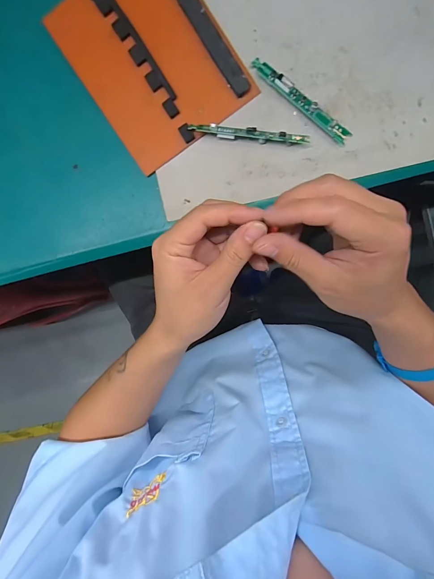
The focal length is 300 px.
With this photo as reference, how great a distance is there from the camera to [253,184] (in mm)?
284

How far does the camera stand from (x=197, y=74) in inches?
10.81

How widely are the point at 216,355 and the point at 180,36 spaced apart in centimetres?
35.4

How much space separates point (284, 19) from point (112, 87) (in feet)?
0.551

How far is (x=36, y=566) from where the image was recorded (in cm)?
21.3

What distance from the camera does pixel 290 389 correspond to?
13.29 inches

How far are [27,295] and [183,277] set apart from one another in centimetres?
63.9

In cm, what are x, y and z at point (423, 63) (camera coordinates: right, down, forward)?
(17.9, -19.6, 25.8)

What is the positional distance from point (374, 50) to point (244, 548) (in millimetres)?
390

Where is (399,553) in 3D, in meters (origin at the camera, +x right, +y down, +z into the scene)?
(0.114, 0.164, 0.186)

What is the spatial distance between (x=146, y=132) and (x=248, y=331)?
0.262 meters

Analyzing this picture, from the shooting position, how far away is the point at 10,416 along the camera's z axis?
1.354 m

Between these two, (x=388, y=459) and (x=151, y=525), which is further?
(x=388, y=459)

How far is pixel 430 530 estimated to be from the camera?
0.630 feet

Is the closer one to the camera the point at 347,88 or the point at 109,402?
the point at 347,88

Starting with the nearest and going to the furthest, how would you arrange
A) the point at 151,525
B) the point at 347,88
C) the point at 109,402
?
1. the point at 151,525
2. the point at 347,88
3. the point at 109,402

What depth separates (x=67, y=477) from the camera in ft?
0.930

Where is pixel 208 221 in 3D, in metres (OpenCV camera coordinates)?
(-0.006, -0.049, 0.214)

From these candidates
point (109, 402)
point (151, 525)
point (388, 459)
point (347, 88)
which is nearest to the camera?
point (151, 525)

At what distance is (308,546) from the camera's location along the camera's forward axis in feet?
0.621

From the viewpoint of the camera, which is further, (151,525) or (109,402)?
(109,402)

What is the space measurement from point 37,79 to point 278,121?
0.236m

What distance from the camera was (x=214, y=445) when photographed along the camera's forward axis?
276mm
